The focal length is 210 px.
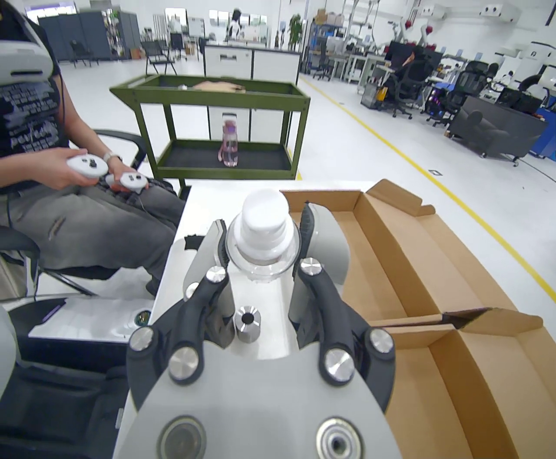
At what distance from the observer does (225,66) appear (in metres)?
1.611

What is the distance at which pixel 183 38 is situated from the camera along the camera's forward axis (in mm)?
5165

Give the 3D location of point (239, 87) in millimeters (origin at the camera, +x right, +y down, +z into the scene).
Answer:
(-147, -595, 918)

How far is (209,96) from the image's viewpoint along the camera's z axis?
0.741 metres

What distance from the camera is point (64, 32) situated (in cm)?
420.7

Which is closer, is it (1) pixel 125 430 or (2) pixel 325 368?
(2) pixel 325 368

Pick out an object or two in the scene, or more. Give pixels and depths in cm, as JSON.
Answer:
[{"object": "green cart", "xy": [225, 131], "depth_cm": 99.6}]

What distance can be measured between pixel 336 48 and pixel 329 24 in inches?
24.93

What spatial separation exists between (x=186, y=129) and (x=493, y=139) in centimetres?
389.6

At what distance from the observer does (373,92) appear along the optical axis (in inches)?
145.44

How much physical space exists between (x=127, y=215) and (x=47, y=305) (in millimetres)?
369

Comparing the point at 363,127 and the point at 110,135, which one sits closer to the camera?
the point at 110,135

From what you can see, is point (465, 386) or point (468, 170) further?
point (468, 170)

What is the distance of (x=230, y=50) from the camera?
1.539 meters

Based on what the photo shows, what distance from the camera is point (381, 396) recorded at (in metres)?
0.055

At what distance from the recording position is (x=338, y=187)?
2.057ft

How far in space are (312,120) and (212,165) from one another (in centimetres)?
241.6

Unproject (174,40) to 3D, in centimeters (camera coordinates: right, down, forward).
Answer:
(-245.4, -454.8, 498.5)
